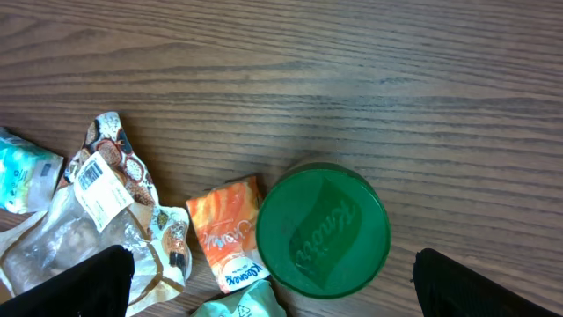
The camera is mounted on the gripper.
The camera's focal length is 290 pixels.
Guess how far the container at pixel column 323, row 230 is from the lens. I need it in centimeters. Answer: 13.7
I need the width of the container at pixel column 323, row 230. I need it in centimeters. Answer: 6.4
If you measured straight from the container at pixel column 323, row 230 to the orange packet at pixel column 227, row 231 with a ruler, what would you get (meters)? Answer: 0.086
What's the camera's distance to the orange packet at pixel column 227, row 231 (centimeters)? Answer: 19.9
